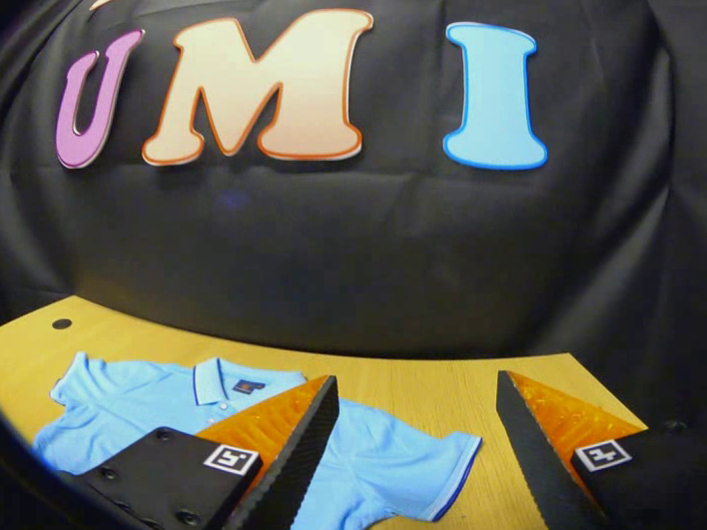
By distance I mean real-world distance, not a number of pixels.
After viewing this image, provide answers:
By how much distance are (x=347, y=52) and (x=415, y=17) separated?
0.143 m

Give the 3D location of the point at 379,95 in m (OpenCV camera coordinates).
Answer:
(0.027, -0.274, 0.396)

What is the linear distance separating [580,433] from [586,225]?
1.660ft

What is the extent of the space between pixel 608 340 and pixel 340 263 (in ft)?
1.887

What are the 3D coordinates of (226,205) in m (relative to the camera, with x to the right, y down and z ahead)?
(-0.195, -0.096, 0.446)

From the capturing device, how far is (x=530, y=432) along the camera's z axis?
88mm

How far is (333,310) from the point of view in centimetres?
48.8

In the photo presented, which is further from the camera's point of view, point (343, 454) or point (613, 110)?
point (613, 110)

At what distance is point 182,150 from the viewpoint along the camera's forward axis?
1.362 feet

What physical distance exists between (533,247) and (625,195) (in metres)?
0.240

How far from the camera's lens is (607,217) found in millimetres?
428

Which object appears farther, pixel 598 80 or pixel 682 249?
pixel 682 249

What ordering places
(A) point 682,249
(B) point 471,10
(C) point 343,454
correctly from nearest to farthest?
(C) point 343,454 < (B) point 471,10 < (A) point 682,249

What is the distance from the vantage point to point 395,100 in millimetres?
396

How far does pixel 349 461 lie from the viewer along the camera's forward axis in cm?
27.7

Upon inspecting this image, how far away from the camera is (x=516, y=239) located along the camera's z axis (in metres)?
0.437

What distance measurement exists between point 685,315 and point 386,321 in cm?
66.1

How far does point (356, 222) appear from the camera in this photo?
44.3cm

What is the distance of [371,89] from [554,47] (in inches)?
14.04

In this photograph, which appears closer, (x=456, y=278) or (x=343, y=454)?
(x=343, y=454)

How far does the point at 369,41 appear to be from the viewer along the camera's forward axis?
0.376 m

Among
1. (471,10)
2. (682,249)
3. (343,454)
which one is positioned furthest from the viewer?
(682,249)

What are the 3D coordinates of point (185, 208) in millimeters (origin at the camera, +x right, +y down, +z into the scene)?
(-274, -93, 451)
